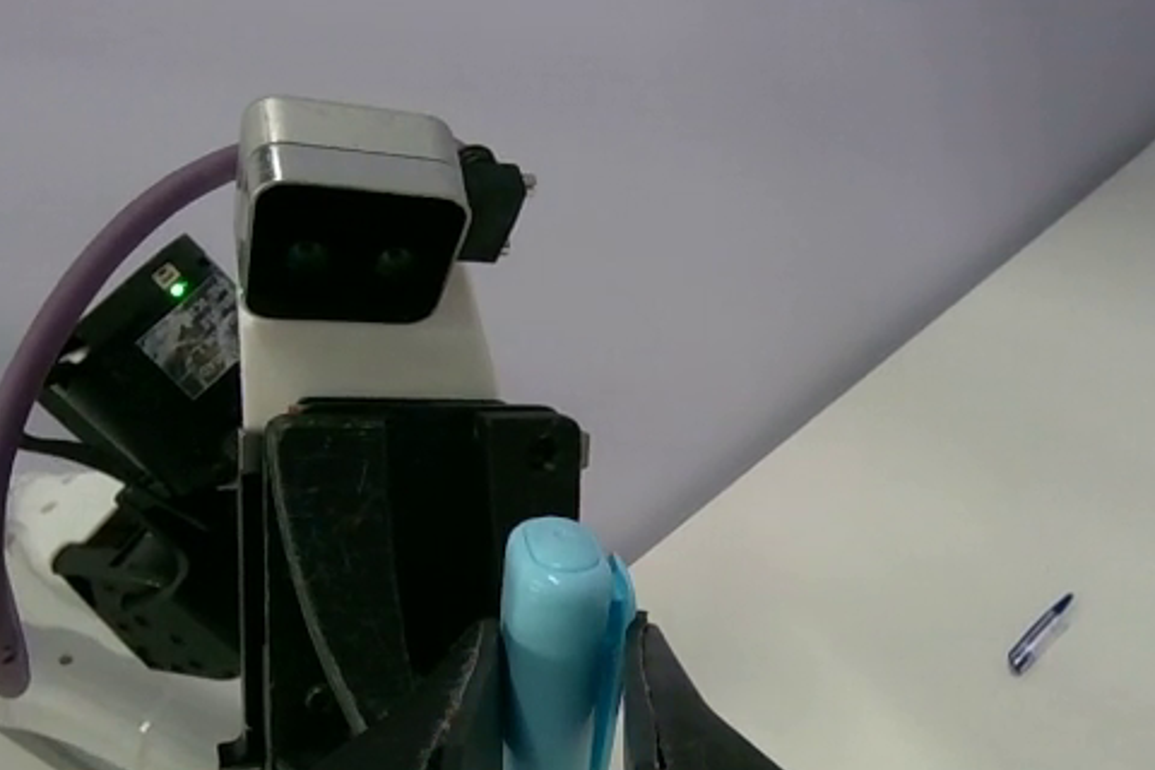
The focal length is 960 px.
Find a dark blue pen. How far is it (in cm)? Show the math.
Pixel: (1055, 619)
Edge pixels: (1010, 670), (1072, 598)
Size in pixels = sqrt((1072 - 1010)^2 + (670 - 598)^2) = 95 px
Actual size: about 4.6 cm
Distance = focal length * actual size / size in pixels = 960 * 4.6 / 95 = 46.5 cm
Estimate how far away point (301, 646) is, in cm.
19.0
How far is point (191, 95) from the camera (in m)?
0.594
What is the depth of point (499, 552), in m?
0.192
